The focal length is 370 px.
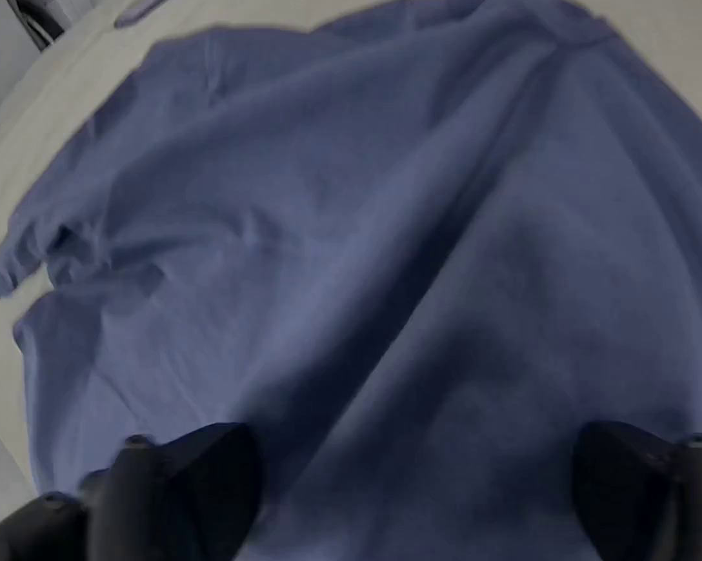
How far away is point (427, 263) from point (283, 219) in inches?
2.92

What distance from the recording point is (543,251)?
140 millimetres

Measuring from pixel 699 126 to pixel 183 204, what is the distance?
323mm

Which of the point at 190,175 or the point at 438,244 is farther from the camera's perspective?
the point at 190,175

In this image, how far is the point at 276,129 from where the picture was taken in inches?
7.58

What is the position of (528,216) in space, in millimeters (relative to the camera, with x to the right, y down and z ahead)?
(77, -28, 145)

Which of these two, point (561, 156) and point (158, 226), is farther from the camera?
point (158, 226)

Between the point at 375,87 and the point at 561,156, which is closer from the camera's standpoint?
the point at 561,156

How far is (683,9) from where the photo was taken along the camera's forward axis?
0.162 metres

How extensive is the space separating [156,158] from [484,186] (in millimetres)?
191

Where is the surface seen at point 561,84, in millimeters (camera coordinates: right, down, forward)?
(120, -116, 169)

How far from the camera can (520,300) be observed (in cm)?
13.8

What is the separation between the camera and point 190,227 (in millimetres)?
191

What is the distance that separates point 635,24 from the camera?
6.30 inches

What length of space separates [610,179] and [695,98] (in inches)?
3.64

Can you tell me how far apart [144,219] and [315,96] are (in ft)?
0.407

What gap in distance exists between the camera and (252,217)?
18.4 centimetres

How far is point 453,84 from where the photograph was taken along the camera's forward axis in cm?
17.6

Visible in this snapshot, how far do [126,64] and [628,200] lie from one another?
423mm

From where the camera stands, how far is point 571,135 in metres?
0.157

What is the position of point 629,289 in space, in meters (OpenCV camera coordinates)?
(0.120, 0.006, 0.127)
